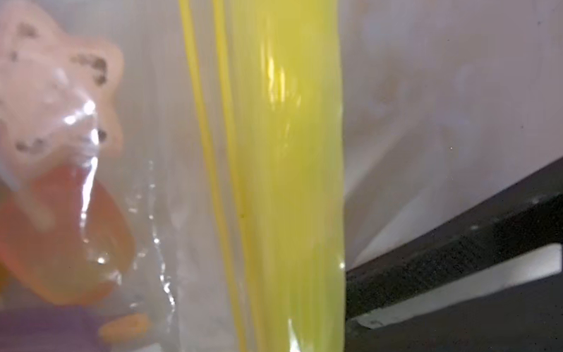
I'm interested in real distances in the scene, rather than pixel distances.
Measure how far the spot at (389, 217) and the spot at (369, 120) are from each other. Answer in a sentence. The spot at (369, 120) lies at a distance from the spot at (389, 217) of about 0.024 m.
Where along the depth axis is the spot at (479, 315), counting from the camera? Answer in a sentence. From the viewpoint of this photo, the spot at (479, 315) is 0.075 m away.
Tell me the distance from the camera to the spot at (44, 1). Answer in a sentence. The range from the camera to the spot at (44, 1) is 0.089 m.
Depth ordering question: the spot at (381, 33) in front of the spot at (554, 84) relative to the camera? Reply YES or NO. YES
